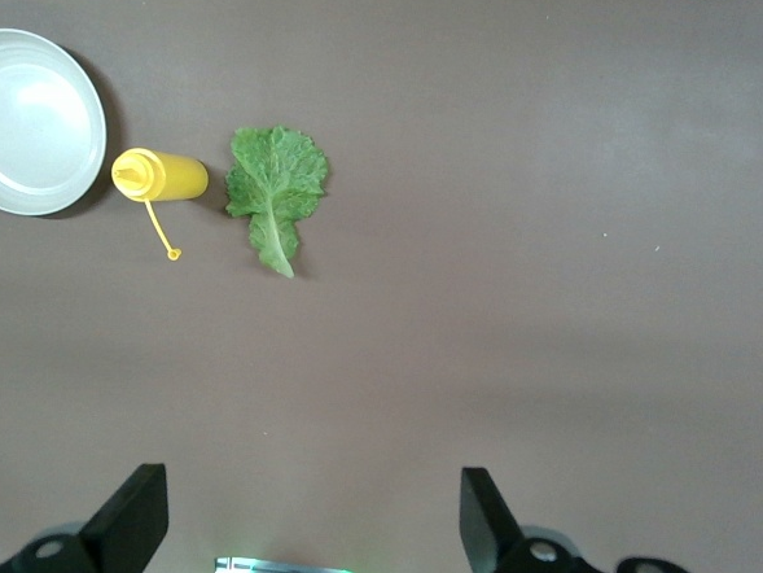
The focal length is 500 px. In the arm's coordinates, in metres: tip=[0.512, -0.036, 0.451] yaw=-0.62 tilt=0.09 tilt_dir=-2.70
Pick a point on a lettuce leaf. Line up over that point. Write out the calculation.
Lettuce leaf: pixel (273, 192)
Where the gripper would land: (354, 273)
Error right in the picture ≈ -0.090 m
Error up in the picture ≈ 0.098 m
Picture right, in the arm's axes = (cos(yaw), sin(yaw)) = (cos(-0.62), sin(-0.62)) = (0.814, -0.581)
Picture up, in the arm's axes = (-sin(yaw), cos(yaw)) = (0.581, 0.814)
Move = error right × picture right + error up × picture up = -0.090 × (0.814, -0.581) + 0.098 × (0.581, 0.814) = (-0.016, 0.132) m
New position = tip + move = (0.512, -0.036) + (-0.016, 0.132) = (0.496, 0.096) m
Length of the move = √((-0.016)² + 0.132²) = 0.133 m
Lined up before moving (within 0.02 m)? 0.133 ≥ 0.02, so no
